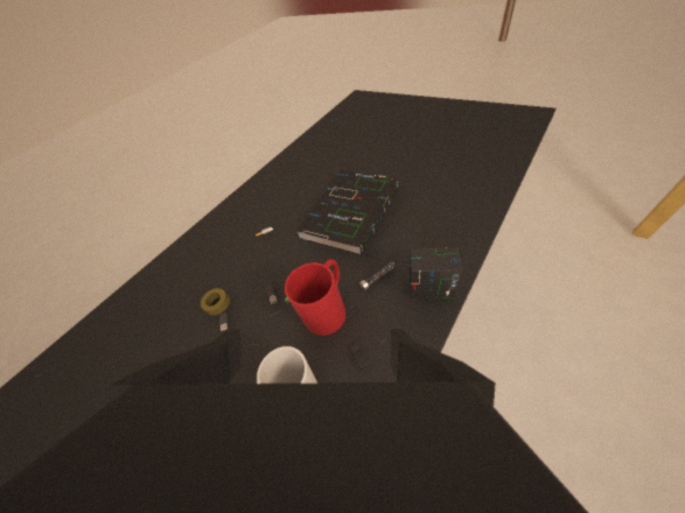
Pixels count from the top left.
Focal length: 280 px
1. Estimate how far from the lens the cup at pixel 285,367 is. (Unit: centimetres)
40.5 cm.
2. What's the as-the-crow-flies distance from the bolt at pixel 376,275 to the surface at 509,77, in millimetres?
2546 mm.
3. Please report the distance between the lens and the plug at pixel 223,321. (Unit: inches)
20.9 in.
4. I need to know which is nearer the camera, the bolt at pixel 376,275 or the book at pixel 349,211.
The bolt.
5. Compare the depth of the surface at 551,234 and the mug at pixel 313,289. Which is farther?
The surface at 551,234.
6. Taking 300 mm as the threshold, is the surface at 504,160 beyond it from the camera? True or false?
True.
